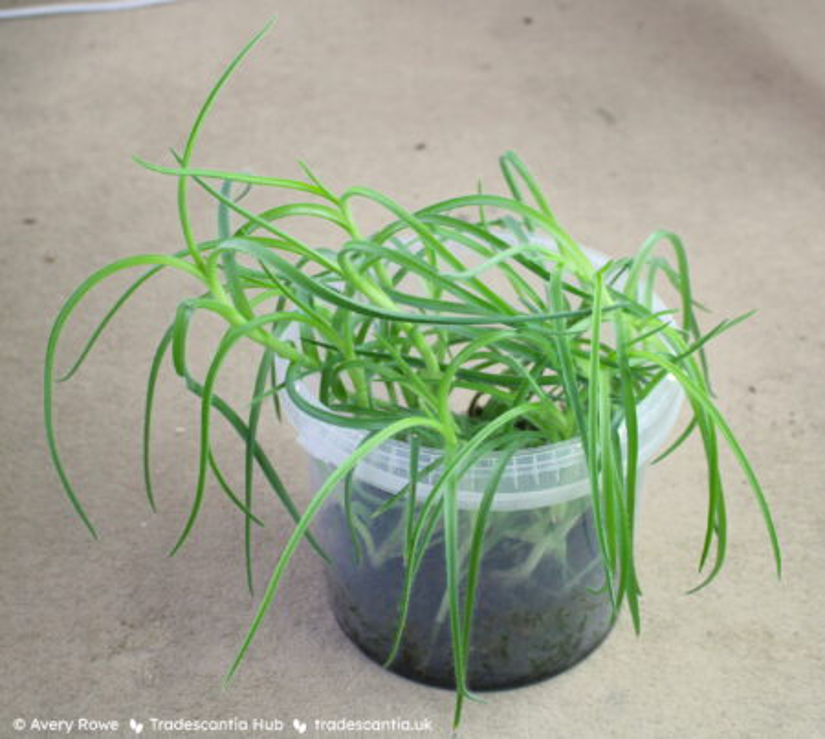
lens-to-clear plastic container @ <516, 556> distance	63.4 cm
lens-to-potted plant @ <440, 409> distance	59.6 cm
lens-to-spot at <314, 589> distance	71.7 cm
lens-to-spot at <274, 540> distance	73.9 cm
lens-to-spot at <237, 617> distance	70.5 cm
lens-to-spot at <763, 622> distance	69.6 cm
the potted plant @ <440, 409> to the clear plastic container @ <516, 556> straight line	6.9 cm
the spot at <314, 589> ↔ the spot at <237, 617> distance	3.3 cm
